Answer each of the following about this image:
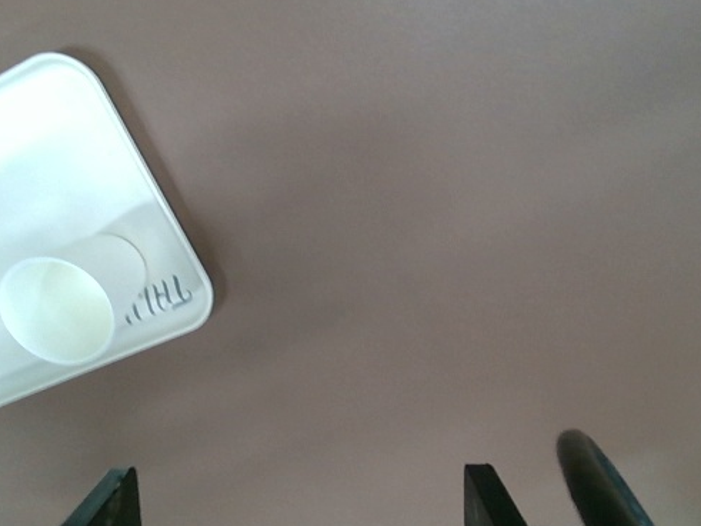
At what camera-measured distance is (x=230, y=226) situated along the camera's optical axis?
1.344 feet

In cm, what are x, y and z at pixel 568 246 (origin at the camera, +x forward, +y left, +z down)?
(40.1, -15.7, -1.2)

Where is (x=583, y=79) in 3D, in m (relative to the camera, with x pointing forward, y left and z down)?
(0.363, -0.152, -0.119)

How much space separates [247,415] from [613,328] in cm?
30.1

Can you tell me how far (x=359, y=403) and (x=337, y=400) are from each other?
0.70 inches

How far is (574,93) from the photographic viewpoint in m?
0.37

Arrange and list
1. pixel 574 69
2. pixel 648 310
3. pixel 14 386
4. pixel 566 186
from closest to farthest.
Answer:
1. pixel 574 69
2. pixel 566 186
3. pixel 648 310
4. pixel 14 386

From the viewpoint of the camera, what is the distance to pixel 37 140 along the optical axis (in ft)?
1.28

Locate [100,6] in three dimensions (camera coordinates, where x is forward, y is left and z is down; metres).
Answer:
(0.362, 0.166, -0.170)

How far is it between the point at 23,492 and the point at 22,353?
0.15 meters

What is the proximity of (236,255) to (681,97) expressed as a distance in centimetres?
32.4

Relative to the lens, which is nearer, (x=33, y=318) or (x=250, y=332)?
(x=33, y=318)

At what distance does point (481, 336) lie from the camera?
429mm

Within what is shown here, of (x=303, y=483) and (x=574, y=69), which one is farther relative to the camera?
(x=303, y=483)

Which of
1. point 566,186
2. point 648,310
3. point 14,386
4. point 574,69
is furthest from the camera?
point 14,386

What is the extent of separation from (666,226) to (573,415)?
164 millimetres

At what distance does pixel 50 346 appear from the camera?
0.36 metres

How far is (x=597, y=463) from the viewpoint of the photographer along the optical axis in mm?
126

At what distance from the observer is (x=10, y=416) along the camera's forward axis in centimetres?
48.0

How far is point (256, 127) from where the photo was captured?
1.260ft

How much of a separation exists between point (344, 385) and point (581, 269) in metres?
0.20

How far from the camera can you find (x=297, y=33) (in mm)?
362

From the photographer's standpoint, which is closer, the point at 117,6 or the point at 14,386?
the point at 117,6
